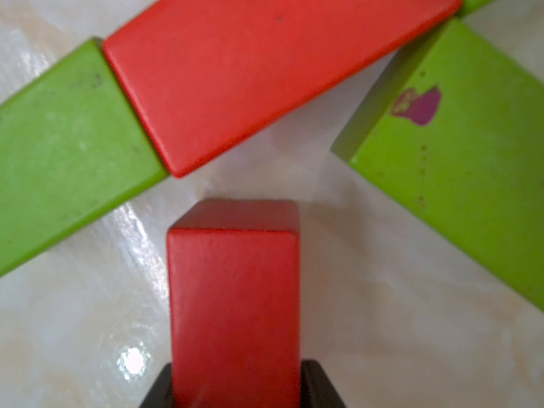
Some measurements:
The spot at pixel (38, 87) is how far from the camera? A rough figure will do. Approximately 7 centimetres.
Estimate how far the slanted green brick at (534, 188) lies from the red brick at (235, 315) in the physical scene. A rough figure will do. They're about 6 centimetres apart.
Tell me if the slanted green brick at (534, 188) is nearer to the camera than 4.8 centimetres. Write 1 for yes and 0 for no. 0
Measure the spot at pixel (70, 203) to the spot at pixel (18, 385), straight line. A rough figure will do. Roughly 9 centimetres.
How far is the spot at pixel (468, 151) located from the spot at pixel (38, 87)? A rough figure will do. That's roughly 8 centimetres.
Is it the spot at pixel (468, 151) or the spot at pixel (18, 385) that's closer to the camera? Looks like the spot at pixel (468, 151).
